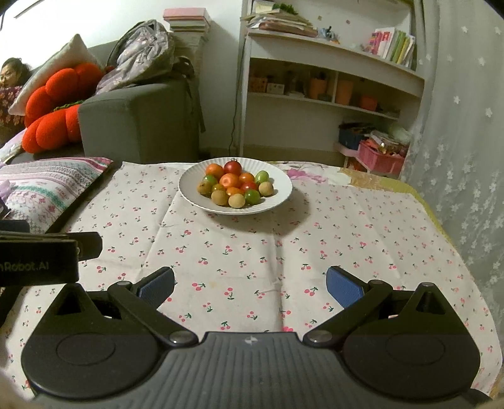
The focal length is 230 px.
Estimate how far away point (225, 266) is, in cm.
31.9
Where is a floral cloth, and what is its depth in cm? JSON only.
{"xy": [247, 273], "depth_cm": 31.1}
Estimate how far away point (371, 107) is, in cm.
112.5
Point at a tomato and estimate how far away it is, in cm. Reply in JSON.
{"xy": [230, 179], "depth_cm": 43.5}
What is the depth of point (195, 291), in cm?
27.9
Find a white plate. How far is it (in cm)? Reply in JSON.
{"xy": [282, 185], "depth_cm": 44.4}
